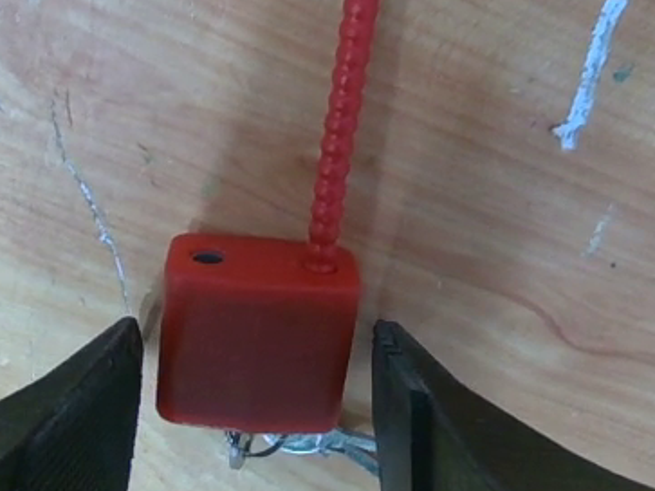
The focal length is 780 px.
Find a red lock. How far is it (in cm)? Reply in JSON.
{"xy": [257, 329], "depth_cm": 13.4}
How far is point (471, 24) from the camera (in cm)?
12.5
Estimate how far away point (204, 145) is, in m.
0.137
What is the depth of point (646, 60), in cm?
12.6
